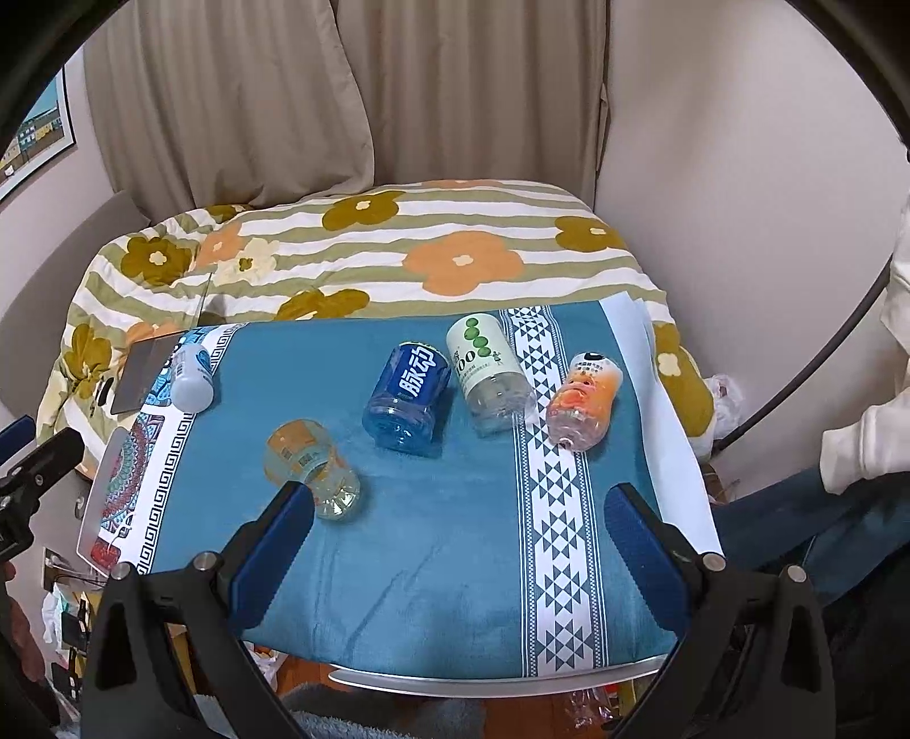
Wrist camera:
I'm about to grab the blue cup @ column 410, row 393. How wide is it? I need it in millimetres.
I'd put it at 57 mm.

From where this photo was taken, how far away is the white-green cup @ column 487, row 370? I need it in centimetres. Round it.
It's about 31 cm away.

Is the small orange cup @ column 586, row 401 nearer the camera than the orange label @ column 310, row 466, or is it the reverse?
The nearer one is the orange label.

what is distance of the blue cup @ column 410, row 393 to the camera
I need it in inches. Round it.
Close to 12 in.

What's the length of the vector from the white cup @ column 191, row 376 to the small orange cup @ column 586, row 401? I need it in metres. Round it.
The distance is about 0.43 m.

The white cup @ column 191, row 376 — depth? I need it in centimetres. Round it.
It's 33 cm away.

